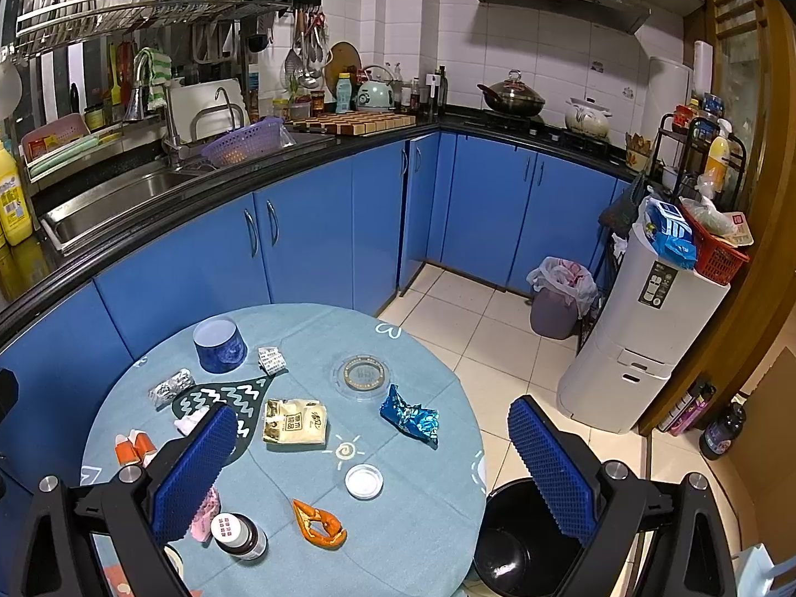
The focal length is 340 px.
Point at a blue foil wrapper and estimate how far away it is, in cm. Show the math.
Position in the image: (409, 415)
Endpoints: (402, 433), (420, 405)
Size in the image = sqrt((420 - 402)^2 + (433 - 405)^2) = 33 px
Physical size: about 4.1 cm
Depth = focal length * physical size / size in the image = 340 * 4.1 / 33 = 42.2 cm
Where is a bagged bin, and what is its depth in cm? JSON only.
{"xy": [559, 294], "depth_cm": 127.0}
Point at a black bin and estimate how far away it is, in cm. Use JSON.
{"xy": [516, 542], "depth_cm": 56.1}
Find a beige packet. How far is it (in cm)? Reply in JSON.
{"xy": [295, 421], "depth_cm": 38.2}
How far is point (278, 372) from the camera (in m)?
0.473
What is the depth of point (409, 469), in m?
0.357
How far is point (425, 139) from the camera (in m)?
1.272
